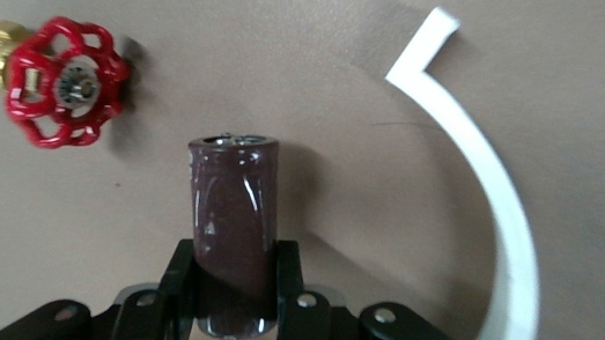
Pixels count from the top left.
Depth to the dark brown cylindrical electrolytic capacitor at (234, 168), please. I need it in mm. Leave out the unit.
134
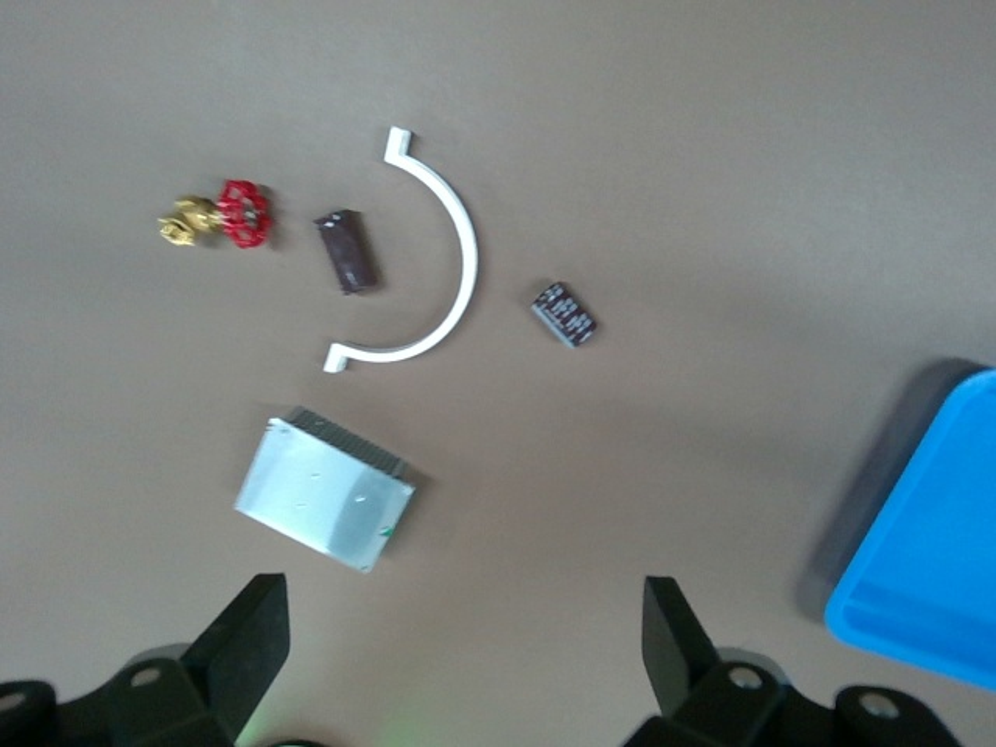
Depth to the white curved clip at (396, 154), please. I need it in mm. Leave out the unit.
449
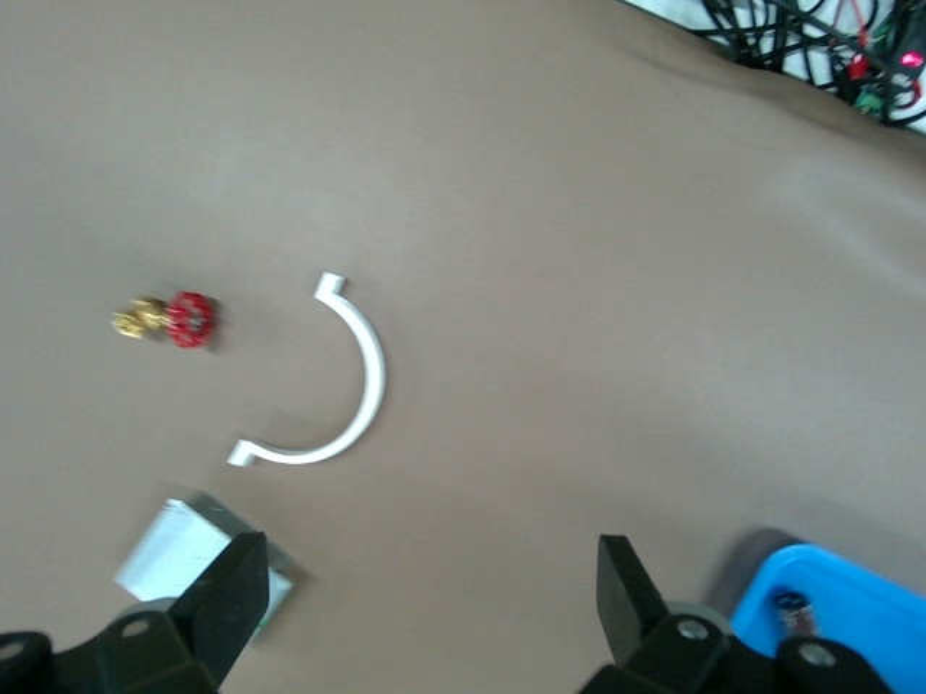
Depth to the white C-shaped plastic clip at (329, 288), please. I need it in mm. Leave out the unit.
504
